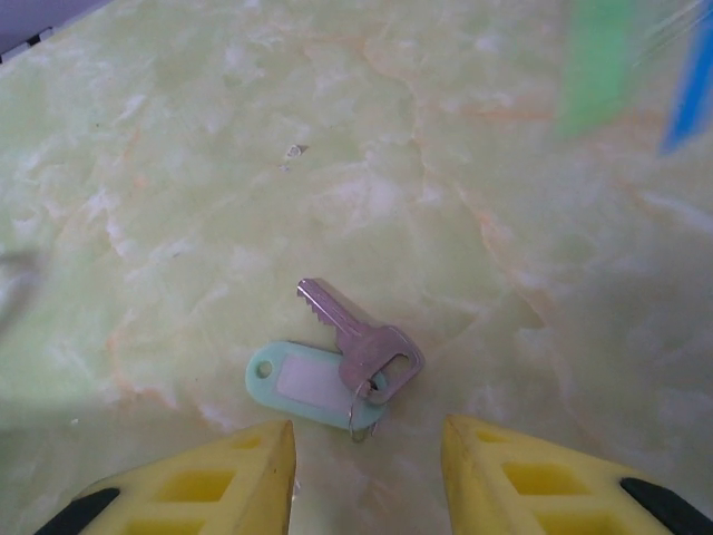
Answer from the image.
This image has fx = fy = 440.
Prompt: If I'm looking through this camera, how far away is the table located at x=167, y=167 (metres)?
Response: 0.20

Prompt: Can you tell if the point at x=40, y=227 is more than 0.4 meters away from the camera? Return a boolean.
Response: false

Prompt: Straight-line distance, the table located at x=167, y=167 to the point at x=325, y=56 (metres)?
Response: 0.09

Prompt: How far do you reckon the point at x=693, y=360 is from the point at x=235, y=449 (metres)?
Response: 0.13

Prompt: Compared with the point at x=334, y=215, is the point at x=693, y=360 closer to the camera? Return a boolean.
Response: true

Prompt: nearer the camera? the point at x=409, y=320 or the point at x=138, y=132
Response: point at x=409, y=320

